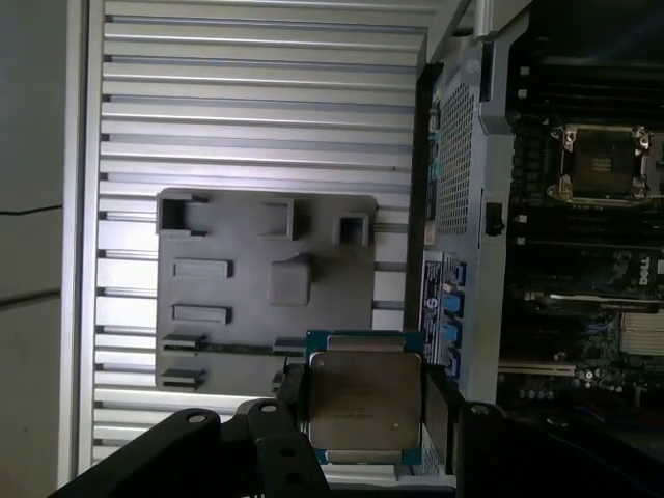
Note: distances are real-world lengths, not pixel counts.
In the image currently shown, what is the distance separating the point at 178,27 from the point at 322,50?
14.7 cm

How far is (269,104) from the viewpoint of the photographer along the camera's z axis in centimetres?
41.3

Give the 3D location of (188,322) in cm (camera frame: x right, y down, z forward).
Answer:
(-14.6, 6.9, 41.4)

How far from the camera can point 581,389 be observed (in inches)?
15.50

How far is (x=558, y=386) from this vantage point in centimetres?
39.4

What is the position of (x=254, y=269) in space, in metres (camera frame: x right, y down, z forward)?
(-0.079, 0.015, 0.413)

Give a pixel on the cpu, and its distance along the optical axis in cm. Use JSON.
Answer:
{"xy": [363, 408], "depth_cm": 15.7}

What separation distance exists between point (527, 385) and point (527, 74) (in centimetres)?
29.3

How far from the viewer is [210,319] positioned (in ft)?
1.336

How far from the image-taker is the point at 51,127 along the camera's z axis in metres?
1.257

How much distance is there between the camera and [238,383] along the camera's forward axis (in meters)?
0.420

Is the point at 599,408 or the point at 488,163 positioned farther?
the point at 599,408

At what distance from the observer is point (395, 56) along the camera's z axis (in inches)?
16.04

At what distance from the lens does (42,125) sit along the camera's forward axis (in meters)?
1.258

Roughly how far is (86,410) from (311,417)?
0.384 meters

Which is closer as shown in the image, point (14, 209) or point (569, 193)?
point (569, 193)

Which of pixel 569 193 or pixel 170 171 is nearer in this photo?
pixel 569 193

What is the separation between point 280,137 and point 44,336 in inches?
50.27
